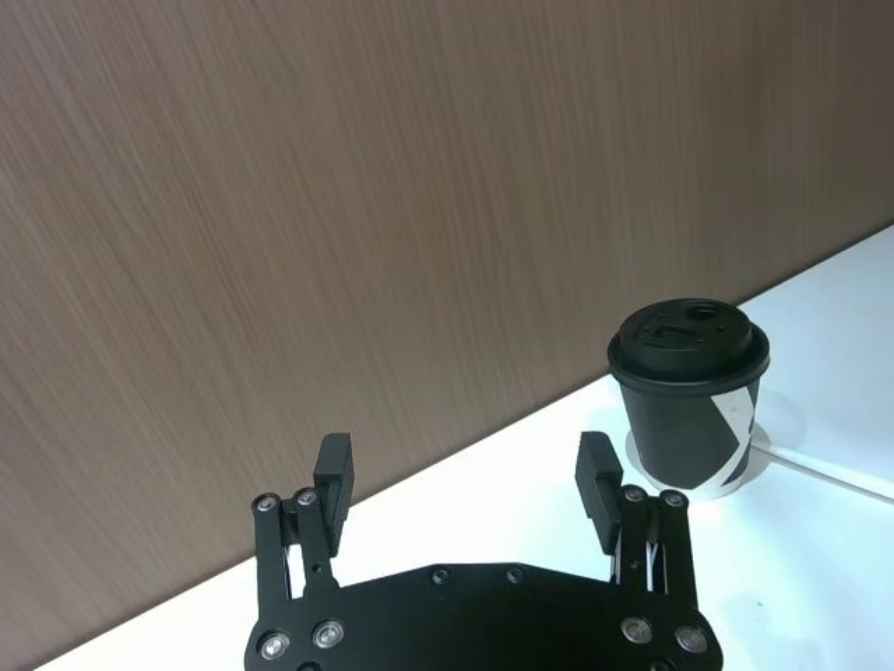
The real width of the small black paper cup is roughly 0.07 m.
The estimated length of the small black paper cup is 0.12 m.
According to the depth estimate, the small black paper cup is 0.29 m from the camera.
